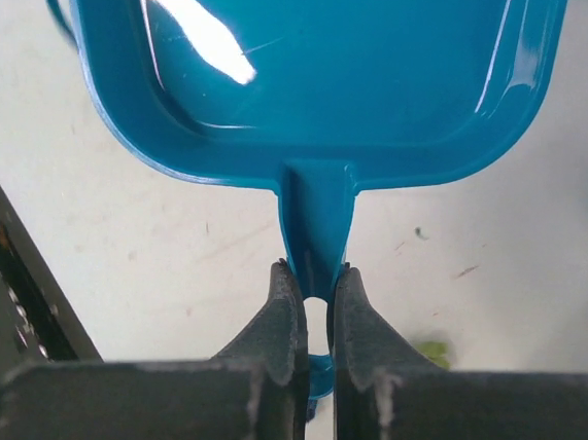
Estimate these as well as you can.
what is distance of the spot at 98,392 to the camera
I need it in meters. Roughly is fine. The spot at 98,392 sits about 0.03m away.
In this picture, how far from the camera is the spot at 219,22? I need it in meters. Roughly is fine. Around 0.12m.
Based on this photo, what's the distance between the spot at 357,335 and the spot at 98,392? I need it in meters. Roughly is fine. Looks like 0.06m.
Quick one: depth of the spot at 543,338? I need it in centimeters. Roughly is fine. Maybe 33cm.
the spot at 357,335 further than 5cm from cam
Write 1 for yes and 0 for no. 1
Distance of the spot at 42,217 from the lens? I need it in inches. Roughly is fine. 13in from the camera.
